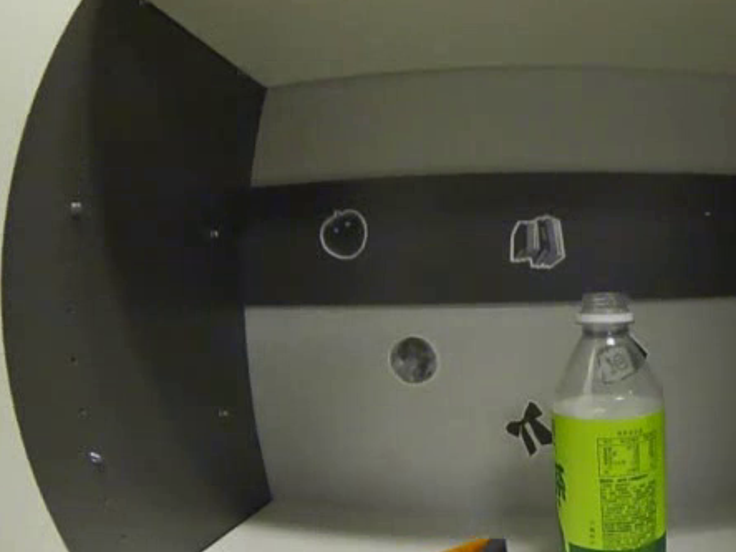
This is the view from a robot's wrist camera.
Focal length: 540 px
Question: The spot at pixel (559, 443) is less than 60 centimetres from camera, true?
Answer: yes

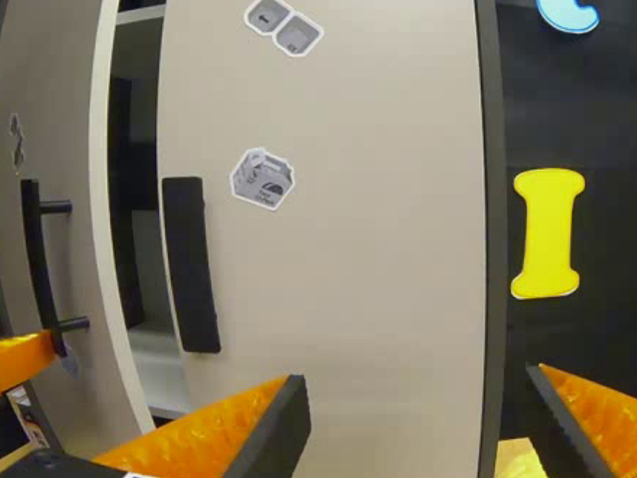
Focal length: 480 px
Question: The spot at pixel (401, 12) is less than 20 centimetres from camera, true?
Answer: no

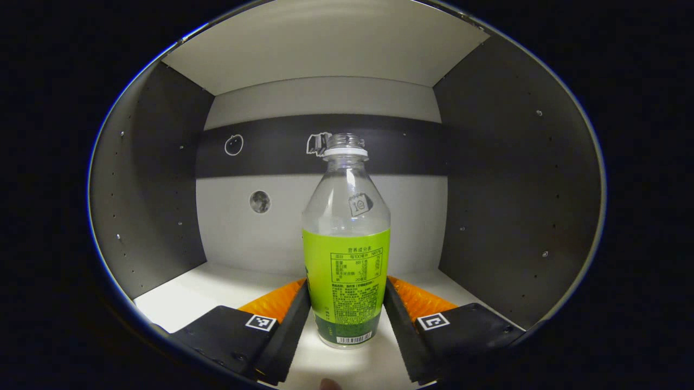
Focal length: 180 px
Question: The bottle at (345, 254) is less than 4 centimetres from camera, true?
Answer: no

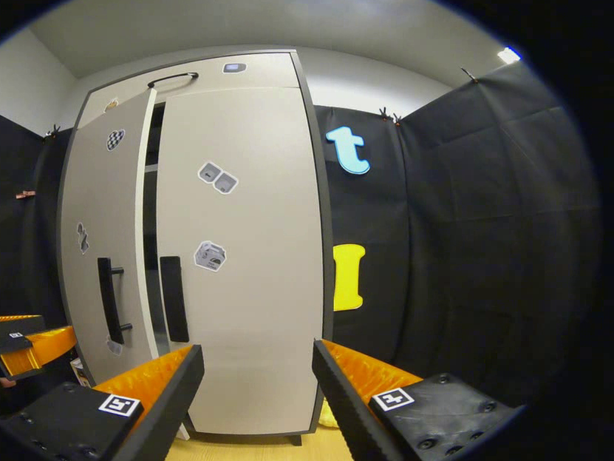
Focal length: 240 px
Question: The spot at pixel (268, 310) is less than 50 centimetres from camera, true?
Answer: yes

